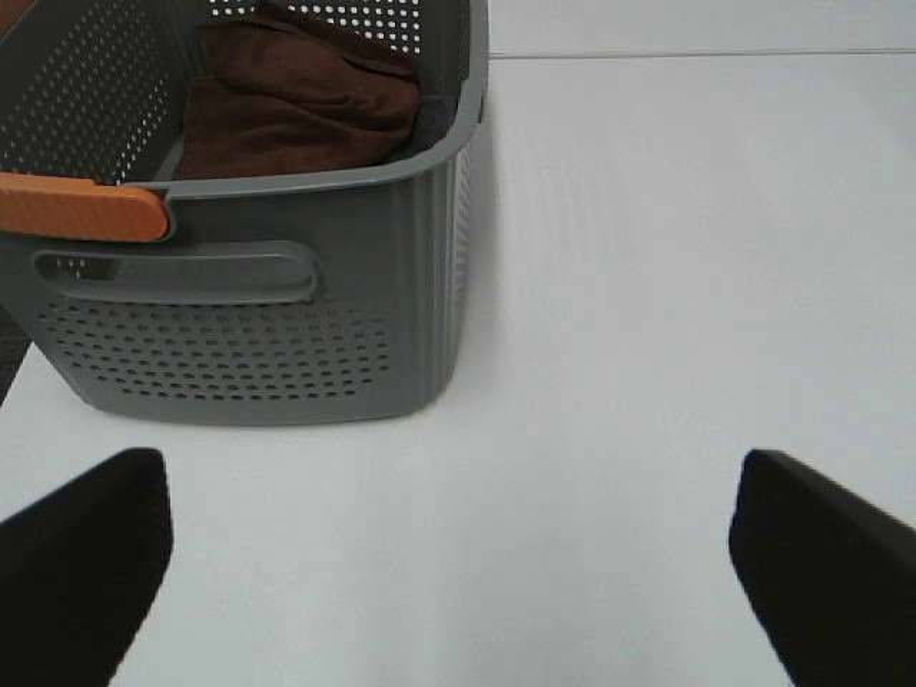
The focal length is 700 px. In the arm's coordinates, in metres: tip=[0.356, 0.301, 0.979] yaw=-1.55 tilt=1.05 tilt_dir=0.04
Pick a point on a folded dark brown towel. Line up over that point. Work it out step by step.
Folded dark brown towel: at (299, 100)
Spot straight below the gripper: below the image
Gap right in the image ≈ -0.109 m
Gap up in the image ≈ 0.366 m
Image right, in the arm's axes = (cos(yaw), sin(yaw)) = (cos(-1.55), sin(-1.55)) = (0.021, -1.000)
Image up, in the arm's axes = (-sin(yaw), cos(yaw)) = (1.000, 0.021)
Move = gap right × image right + gap up × image up = -0.109 × (0.021, -1.000) + 0.366 × (1.000, 0.021) = (0.364, 0.117) m
Goal = tip + move = (0.356, 0.301) + (0.364, 0.117) = (0.720, 0.418) m
Distance to move = √(0.364² + 0.117²) = 0.382 m
Already lined up (within 0.02 m)? 0.382 ≥ 0.02, so no
